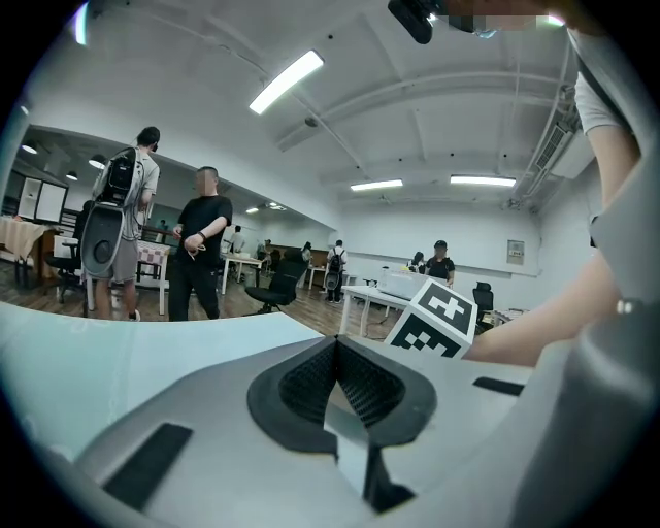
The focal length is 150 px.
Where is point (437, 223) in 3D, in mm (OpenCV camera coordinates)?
(2680, -977, 3445)

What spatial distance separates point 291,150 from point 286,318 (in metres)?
4.018

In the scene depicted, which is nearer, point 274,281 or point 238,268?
point 274,281

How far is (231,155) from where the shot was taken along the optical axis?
234.3cm

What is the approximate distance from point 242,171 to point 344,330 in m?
3.328

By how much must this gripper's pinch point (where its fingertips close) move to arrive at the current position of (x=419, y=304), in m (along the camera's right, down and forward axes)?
(0.071, -0.015, 0.018)

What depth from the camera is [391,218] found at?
4.168 metres

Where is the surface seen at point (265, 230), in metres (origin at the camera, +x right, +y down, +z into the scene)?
(-2.841, -1.348, 6.329)

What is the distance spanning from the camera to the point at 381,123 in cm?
208.6

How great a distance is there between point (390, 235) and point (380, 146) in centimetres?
228.9

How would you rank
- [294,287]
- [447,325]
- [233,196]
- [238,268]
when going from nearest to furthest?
[447,325], [294,287], [238,268], [233,196]

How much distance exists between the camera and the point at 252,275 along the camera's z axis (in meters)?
3.669

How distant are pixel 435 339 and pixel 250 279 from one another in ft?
13.363

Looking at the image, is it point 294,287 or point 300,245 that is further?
point 300,245

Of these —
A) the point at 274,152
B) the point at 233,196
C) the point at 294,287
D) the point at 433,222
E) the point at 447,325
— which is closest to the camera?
the point at 447,325

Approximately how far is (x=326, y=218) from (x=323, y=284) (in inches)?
87.31

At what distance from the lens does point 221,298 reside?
2.399m

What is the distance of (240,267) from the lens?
3.771 metres

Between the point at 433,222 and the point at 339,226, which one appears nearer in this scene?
the point at 433,222

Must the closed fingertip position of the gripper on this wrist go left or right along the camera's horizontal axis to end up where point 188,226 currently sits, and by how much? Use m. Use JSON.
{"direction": "left", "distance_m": 1.206}

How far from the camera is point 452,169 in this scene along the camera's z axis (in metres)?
2.305

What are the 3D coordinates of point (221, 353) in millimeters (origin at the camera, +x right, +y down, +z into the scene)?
(-218, 181, 243)

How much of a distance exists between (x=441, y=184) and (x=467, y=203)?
861mm

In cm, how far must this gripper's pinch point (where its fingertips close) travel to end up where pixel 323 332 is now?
218.1

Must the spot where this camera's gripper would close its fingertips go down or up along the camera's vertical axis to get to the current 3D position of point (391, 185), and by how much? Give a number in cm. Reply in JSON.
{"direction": "up", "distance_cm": 164.9}

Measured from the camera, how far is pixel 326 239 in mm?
5352

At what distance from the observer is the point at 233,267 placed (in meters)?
4.446
